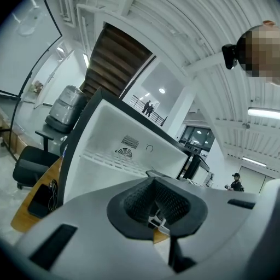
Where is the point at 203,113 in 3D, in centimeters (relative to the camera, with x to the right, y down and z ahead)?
(177.1, -78.2, 186.5)

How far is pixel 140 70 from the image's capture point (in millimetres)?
1721

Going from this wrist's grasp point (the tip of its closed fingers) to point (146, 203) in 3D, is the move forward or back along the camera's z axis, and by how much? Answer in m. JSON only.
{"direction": "back", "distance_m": 0.022}

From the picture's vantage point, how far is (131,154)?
1.445 feet

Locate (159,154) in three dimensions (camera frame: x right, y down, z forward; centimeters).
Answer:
(11.0, 8.4, 46.1)

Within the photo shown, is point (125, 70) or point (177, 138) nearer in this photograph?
point (125, 70)

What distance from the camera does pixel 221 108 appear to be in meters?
1.46

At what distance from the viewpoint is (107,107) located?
0.583 ft

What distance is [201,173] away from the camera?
1.176 feet

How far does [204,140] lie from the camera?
187.09 inches

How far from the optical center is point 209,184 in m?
2.28

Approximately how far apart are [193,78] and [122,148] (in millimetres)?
2034

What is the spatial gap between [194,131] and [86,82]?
6675mm

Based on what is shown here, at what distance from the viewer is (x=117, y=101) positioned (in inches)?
6.96

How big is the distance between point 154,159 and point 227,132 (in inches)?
138.58

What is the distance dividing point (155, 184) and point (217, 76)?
81.51 inches

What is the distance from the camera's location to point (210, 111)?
1.75 m

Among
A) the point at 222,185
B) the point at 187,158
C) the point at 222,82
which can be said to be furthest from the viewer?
the point at 222,185

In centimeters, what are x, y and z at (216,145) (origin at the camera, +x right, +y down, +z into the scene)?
(520.6, 43.0, 425.8)

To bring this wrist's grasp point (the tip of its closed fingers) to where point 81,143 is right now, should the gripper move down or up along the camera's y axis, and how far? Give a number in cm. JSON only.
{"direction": "up", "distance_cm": 4.2}

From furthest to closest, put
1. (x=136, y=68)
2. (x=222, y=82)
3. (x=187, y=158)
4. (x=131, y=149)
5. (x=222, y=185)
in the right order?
(x=222, y=185)
(x=136, y=68)
(x=222, y=82)
(x=131, y=149)
(x=187, y=158)

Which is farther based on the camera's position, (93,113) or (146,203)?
(93,113)

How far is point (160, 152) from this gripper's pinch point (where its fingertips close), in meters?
0.36

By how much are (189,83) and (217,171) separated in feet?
18.11

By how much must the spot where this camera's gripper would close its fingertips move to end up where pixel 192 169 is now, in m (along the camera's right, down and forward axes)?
(0.185, 0.074, 0.178)

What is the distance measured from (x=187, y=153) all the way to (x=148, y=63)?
7.467ft

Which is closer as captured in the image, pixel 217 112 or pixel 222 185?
pixel 217 112
